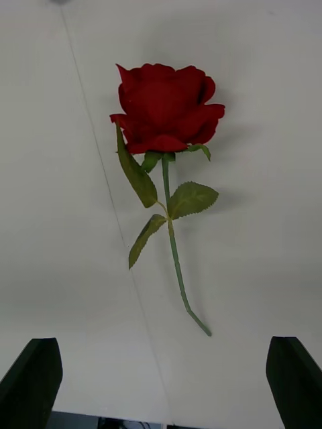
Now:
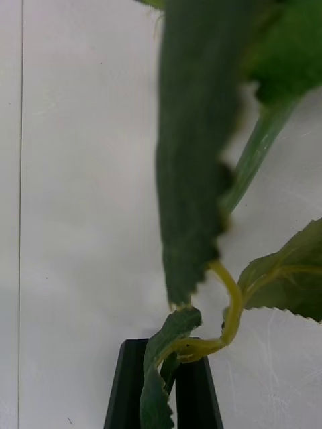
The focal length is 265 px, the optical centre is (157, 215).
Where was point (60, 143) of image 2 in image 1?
[120, 188]
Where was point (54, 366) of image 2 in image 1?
[145, 271]
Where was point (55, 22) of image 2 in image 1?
[108, 156]
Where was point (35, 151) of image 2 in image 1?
[113, 193]
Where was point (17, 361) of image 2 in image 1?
[130, 274]
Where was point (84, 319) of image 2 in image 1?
[148, 245]
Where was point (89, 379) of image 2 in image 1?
[159, 271]
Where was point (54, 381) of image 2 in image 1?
[147, 277]
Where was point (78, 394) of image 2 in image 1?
[158, 280]
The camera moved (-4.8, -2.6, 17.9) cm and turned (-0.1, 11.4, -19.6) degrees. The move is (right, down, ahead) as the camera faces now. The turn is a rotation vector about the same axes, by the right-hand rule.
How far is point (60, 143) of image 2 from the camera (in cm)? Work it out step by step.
Match in image 1: (120, 188)
Lens distortion: small
With the camera's turn undone = (120, 188) rotated by (0.1, -11.4, 19.6) degrees = (77, 166)
Parallax in y = 166 − 143 = 23 px
Pixels from centre = 166 − 215 = -49 px
Depth = (focal length × move down − pixels from centre × move ahead) ÷ parallax = (265 × (-2.6) − (-49) × 17.9) ÷ 23 = (-689 − (-877.1)) ÷ 23 = 188.1 ÷ 23 = 8.2 cm
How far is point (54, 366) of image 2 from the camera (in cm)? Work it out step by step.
Match in image 1: (145, 271)
Lens distortion: small
With the camera's turn undone = (145, 271) rotated by (0.1, -11.4, 19.6) degrees = (73, 256)
Parallax in y = 256 − 366 = -110 px
Pixels from centre = 256 − 215 = 41 px
Depth = (focal length × move down − pixels from centre × move ahead) ÷ parallax = (265 × (-2.6) − 41 × 17.9) ÷ (-110) = (-689 − 733.9) ÷ (-110) = -1422.9 ÷ (-110) = 12.9 cm
